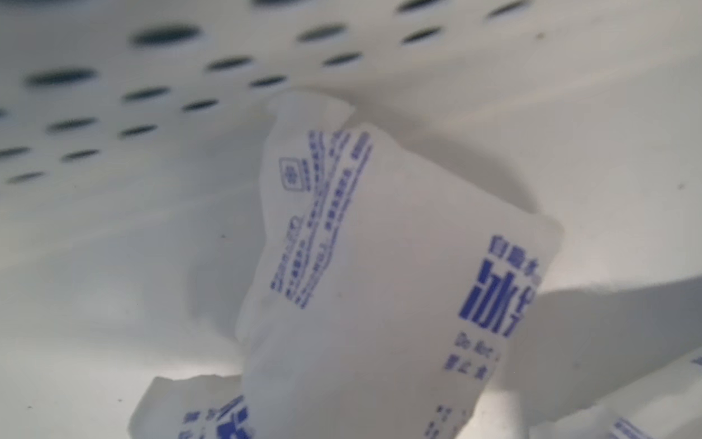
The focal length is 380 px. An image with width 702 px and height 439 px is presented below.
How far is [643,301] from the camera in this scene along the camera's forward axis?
0.302ft

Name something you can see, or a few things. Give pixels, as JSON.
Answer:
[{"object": "translucent white ice pack", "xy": [379, 285]}]

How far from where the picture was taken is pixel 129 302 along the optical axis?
0.12 m

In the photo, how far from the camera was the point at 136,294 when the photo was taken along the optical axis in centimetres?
11.8

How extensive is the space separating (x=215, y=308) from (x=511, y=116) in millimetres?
95

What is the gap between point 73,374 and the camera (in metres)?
0.13

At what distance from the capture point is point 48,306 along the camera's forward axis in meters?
0.12

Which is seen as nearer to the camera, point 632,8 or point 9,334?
point 632,8

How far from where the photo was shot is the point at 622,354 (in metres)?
0.10

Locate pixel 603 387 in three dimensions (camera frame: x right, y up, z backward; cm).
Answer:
(7.3, -4.6, -10.0)

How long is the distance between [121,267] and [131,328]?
0.02 m

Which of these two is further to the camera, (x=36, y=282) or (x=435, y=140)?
(x=36, y=282)

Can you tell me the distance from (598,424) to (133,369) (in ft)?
0.47

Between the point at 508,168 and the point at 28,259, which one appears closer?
the point at 508,168

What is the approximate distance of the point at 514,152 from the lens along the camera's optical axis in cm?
8.9

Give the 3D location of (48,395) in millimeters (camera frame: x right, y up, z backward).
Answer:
(-110, -60, -136)

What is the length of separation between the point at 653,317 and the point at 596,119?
5.2cm

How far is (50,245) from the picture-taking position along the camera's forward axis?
4.68 inches
